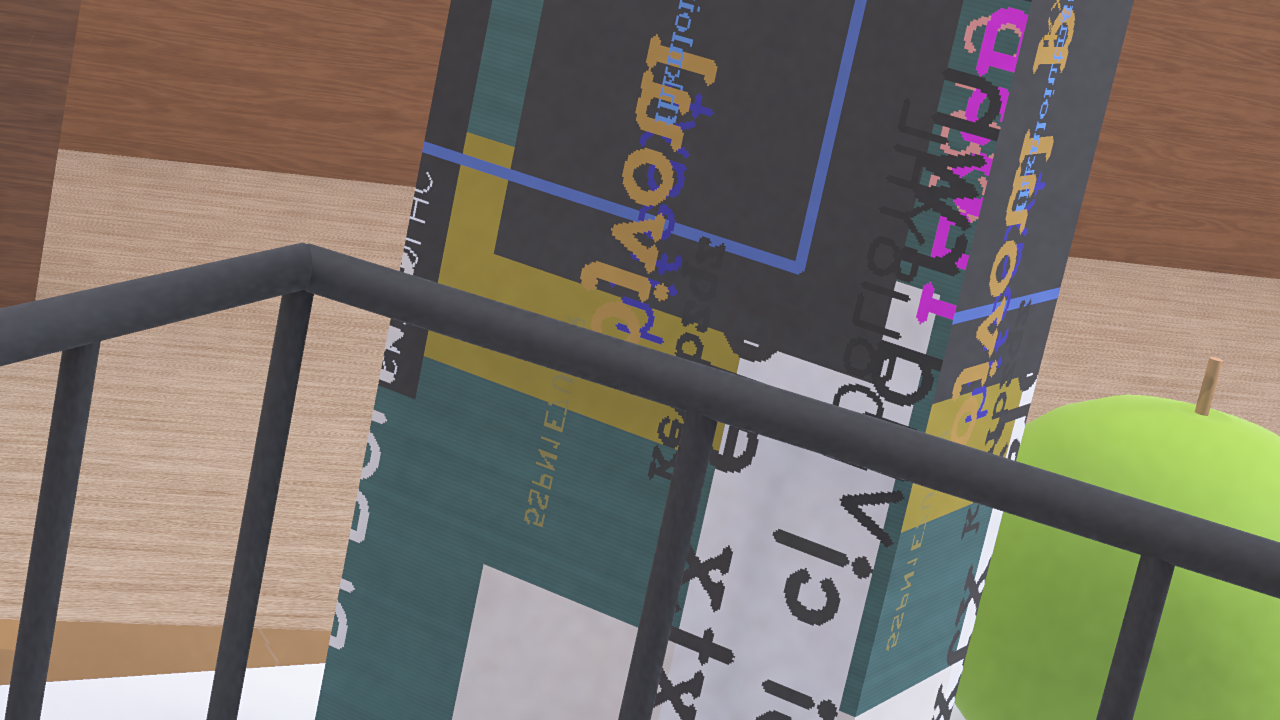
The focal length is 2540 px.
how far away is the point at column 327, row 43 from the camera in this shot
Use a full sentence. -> From the viewpoint of this photo, the point at column 327, row 43 is 397.9 cm away.
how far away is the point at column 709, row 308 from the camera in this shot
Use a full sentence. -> From the viewpoint of this photo, the point at column 709, row 308 is 34.3 cm away.
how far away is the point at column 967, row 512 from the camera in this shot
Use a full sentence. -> From the viewpoint of this photo, the point at column 967, row 512 is 35.2 cm away.
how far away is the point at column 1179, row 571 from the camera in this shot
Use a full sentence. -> From the viewpoint of this photo, the point at column 1179, row 571 is 42.0 cm away.
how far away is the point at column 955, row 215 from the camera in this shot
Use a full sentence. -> From the viewpoint of this photo, the point at column 955, row 215 is 32.3 cm away.
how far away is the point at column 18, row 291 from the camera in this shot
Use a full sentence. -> From the viewpoint of this photo, the point at column 18, row 291 is 287.6 cm away.
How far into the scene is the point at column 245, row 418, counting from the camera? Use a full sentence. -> The range from the camera to the point at column 245, row 418 is 273.7 cm.
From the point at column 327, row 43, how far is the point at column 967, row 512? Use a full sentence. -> In the real scene, the point at column 327, row 43 and the point at column 967, row 512 are separated by 370.3 cm, point to point.
